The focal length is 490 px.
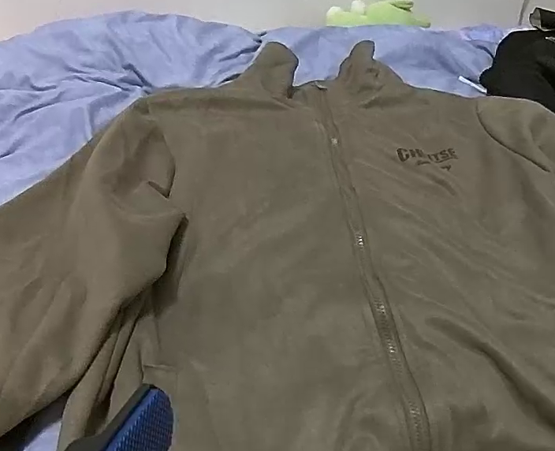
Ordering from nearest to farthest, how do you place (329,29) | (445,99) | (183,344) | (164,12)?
(183,344) < (445,99) < (329,29) < (164,12)

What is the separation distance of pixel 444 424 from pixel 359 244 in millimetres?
192

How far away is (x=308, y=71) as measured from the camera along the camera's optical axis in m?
0.757

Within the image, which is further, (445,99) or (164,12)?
(164,12)

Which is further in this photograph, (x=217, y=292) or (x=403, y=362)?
(x=217, y=292)

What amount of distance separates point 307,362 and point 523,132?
1.233ft

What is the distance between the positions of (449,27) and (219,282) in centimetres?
101.9

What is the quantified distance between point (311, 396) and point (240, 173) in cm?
27.1

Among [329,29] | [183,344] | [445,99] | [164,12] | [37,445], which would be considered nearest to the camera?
[37,445]

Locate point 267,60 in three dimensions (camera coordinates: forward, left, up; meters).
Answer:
(0.662, 0.020, 0.234)

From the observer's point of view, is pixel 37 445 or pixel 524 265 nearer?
pixel 37 445

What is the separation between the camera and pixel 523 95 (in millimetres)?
653

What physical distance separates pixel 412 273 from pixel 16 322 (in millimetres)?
344

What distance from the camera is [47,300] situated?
369 millimetres

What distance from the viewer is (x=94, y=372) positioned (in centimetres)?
33.6

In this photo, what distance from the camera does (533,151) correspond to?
1.602ft

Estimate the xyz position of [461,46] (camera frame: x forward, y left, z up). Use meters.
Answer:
(0.830, -0.337, 0.350)

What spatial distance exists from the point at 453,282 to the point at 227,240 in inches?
8.60

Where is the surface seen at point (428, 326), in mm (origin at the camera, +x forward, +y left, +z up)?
(373, -122, -82)

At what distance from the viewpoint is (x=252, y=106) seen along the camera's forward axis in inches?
24.28

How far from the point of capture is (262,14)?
1.085m

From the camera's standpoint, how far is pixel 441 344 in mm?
363

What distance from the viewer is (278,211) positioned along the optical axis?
497 mm
